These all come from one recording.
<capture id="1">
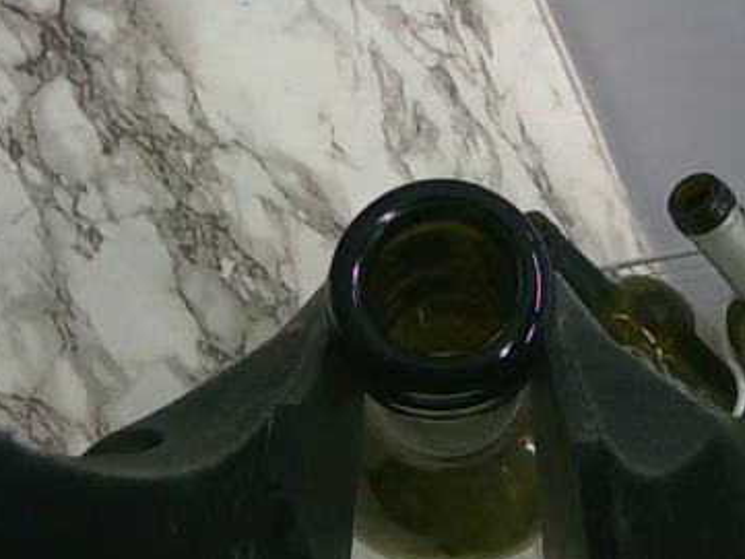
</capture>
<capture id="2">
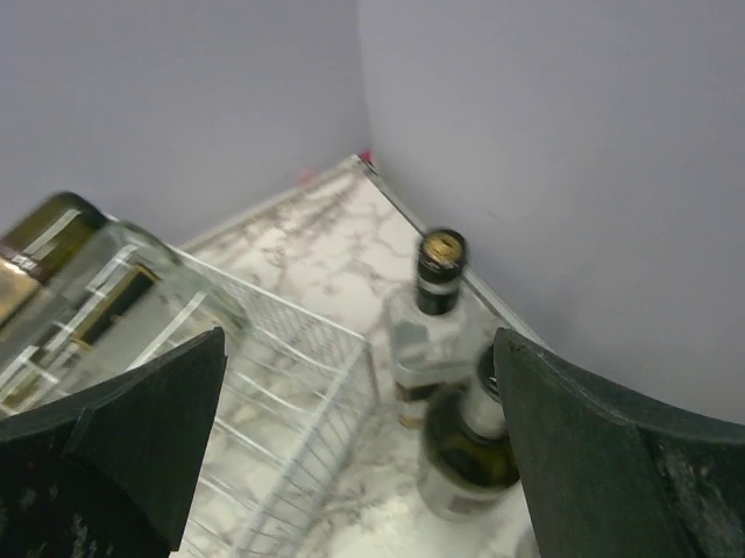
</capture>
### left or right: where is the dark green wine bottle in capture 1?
right

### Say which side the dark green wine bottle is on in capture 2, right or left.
left

